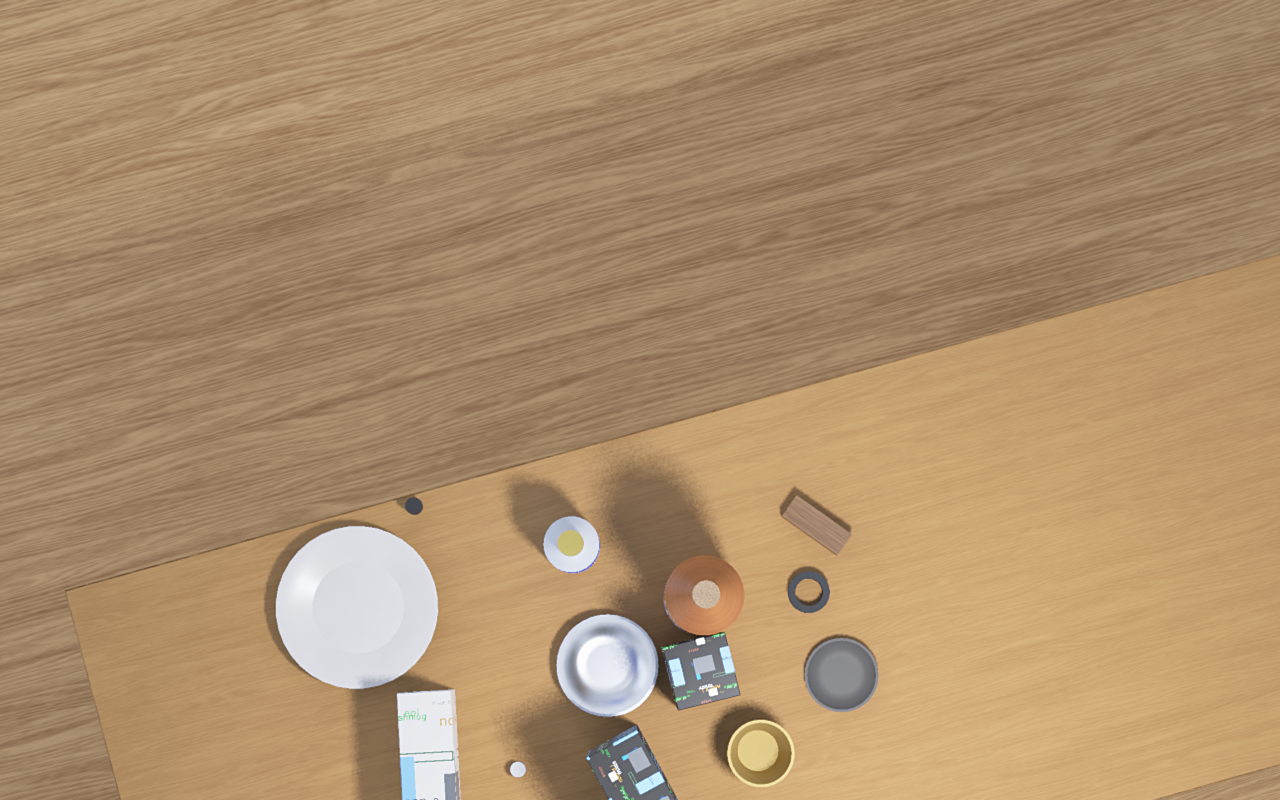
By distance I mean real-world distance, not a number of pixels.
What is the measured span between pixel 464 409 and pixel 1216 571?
1354mm

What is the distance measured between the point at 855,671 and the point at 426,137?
53.19 inches

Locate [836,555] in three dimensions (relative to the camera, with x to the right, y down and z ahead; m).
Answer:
(0.231, 0.182, 3.848)

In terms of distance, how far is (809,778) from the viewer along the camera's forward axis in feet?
12.591

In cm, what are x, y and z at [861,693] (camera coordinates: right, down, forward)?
(25.9, 34.3, 383.7)

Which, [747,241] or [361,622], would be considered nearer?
[361,622]

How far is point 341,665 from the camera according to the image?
3.836m

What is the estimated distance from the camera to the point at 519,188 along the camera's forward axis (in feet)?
15.878

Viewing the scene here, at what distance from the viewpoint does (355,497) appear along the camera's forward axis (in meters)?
4.807

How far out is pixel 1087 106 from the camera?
190.90 inches

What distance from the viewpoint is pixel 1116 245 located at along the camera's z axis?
4.834 m

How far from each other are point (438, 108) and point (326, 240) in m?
0.256

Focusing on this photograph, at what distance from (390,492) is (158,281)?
46.3 cm

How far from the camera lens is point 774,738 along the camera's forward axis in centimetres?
383.5

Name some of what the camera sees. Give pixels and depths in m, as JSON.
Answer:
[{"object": "bowl", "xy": [841, 675], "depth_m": 3.842}]

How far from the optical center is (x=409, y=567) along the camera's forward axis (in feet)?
12.602

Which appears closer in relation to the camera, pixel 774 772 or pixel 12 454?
pixel 774 772
